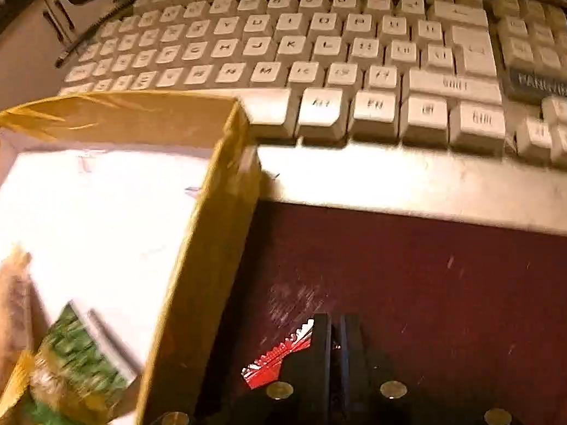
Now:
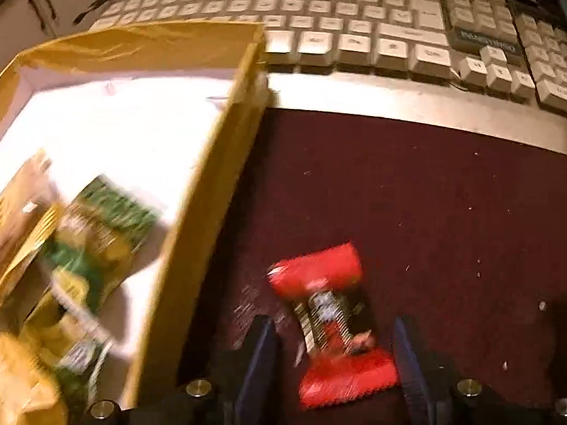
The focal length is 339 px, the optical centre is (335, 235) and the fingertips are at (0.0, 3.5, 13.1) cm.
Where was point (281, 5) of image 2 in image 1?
[278, 46]
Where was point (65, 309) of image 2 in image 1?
out of view
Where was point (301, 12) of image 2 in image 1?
[303, 56]
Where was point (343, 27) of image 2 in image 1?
[360, 78]
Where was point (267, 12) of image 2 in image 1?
[258, 58]
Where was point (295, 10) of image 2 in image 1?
[296, 52]
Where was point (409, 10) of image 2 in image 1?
[449, 45]
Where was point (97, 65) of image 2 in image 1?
[69, 134]
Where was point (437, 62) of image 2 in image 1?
[488, 133]
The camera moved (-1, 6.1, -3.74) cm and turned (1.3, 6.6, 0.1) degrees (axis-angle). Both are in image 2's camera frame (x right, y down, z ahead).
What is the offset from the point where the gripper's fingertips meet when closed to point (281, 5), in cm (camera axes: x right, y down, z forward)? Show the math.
In image 1: (278, 46)
Lens distortion: too large to triangulate
Estimated depth: about 18.3 cm
Right of the camera: about -3.5 cm
Down from the camera: about -15.1 cm
Offset = (right, down, depth) - fingertips = (-3.5, -15.1, 18.3) - (0.0, 3.5, 13.1) = (-3.5, -18.6, 5.2) cm
Between the fingers? no
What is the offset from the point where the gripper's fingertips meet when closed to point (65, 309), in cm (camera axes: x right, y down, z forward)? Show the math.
In image 1: out of view, so can't triangulate
Estimated depth: about 11.1 cm
Right of the camera: about -11.8 cm
Down from the camera: about 3.2 cm
Offset = (right, down, depth) - fingertips = (-11.8, 3.2, 11.1) - (0.0, 3.5, 13.1) = (-11.8, -0.3, -2.0) cm
Between the fingers? no
